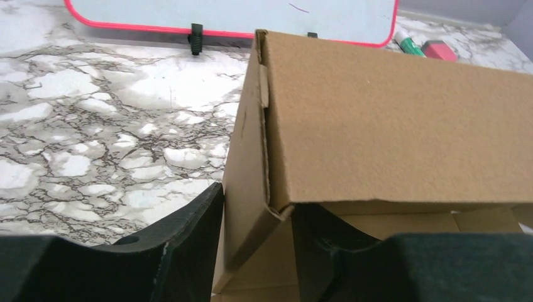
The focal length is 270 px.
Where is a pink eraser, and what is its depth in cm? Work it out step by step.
Location: (435, 48)
Edges: (422, 46), (453, 52)
Span in pixels = √((453 − 422)² + (52 − 46)²) = 32 px
Actual span ≈ 5.4 cm
Distance from the camera = focal length × actual span ÷ span in pixels = 270 × 5.4 ÷ 32 = 45.6 cm
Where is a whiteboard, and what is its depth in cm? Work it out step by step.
Location: (356, 21)
Edges: (83, 23), (393, 23)
Span in pixels = 393 − 83 = 310 px
Actual span ≈ 40.2 cm
Distance from the camera = focal length × actual span ÷ span in pixels = 270 × 40.2 ÷ 310 = 35.0 cm
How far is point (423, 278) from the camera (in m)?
0.031
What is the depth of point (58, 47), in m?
0.293
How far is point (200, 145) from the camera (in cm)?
27.0
